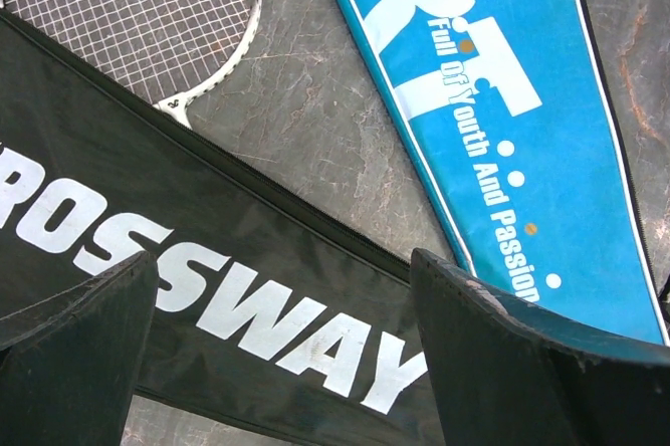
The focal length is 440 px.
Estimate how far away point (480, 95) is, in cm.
33.2
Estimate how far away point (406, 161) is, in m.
0.345
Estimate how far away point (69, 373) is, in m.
0.088
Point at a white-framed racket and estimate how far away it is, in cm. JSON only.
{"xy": [155, 19], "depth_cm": 34.5}
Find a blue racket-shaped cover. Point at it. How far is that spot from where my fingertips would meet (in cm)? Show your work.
Where the fingertips would meet: at (282, 261), depth ≈ 14.9 cm
Blue racket-shaped cover: at (471, 31), depth ≈ 34.0 cm
Forward = object depth - fingertip depth = 34.0 - 14.9 = 19.1 cm
Right of the fingertips ≈ 14.6 cm
Down from the fingertips ≈ -15.6 cm
Distance = √(forward² + right² + down²) = √(19.1² + 14.6² + (-15.6)²) = 28.7 cm
